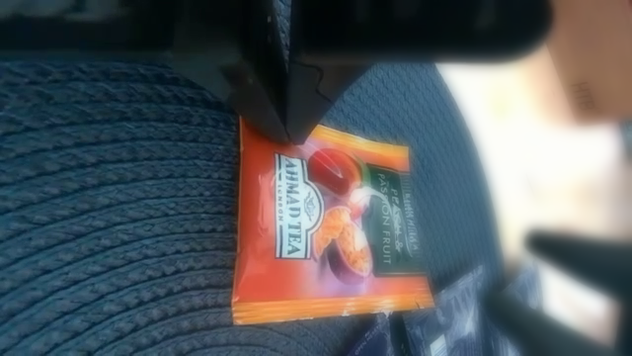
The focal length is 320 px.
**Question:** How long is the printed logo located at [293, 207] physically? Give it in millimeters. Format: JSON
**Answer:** {"result_mm": 31}

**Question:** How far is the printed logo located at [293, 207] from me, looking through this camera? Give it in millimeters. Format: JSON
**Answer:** {"result_mm": 97}

